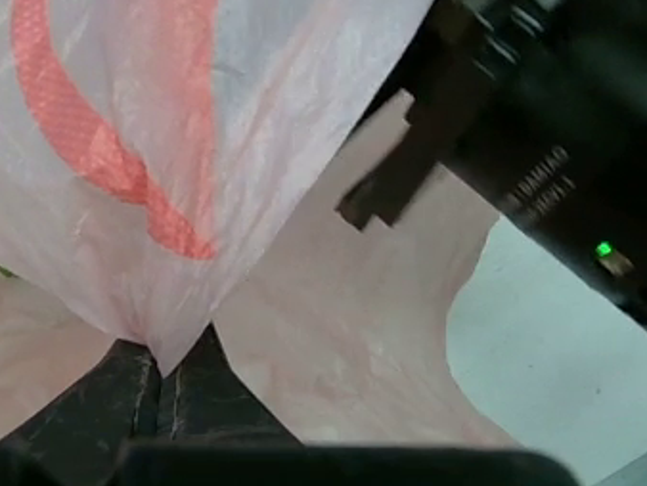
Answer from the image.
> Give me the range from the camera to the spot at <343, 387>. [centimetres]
Looks like 34.8 cm.
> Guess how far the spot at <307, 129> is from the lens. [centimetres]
That's 12.7 cm.
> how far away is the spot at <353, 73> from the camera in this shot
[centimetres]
Estimated at 12.5 cm.
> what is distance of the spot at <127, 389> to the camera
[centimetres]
Estimated at 9.8 cm.
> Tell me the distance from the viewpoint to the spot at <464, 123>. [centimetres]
Looks like 15.7 cm.
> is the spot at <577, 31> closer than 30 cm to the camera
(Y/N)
Y
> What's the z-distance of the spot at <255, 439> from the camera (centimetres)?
Roughly 8.3 cm.
